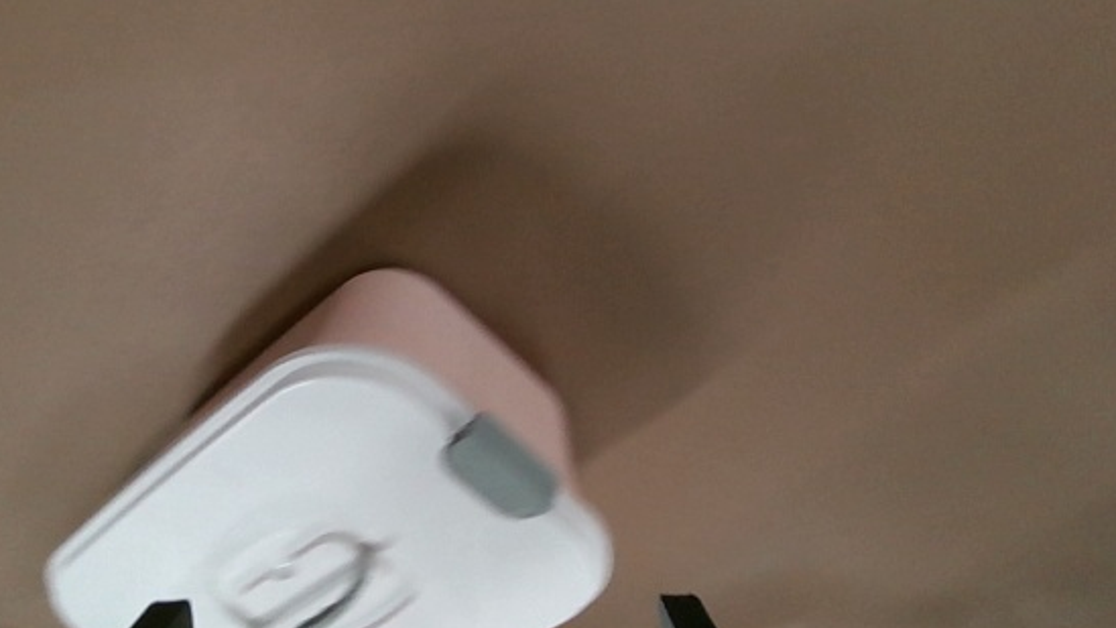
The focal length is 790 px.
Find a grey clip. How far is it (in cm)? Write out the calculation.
Pixel: (501, 466)
Opposite edges: (479, 497), (525, 446)
Apparent size = √((525 - 479)² + (497 - 446)²) = 69 px
Actual size ≈ 3.6 cm
Depth = focal length · actual size / apparent size = 790 · 3.6 / 69 = 41.2 cm
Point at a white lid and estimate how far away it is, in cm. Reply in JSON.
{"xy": [332, 568], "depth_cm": 46.0}
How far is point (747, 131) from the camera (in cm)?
45.6
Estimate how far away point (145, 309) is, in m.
0.56
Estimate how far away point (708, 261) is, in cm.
50.5
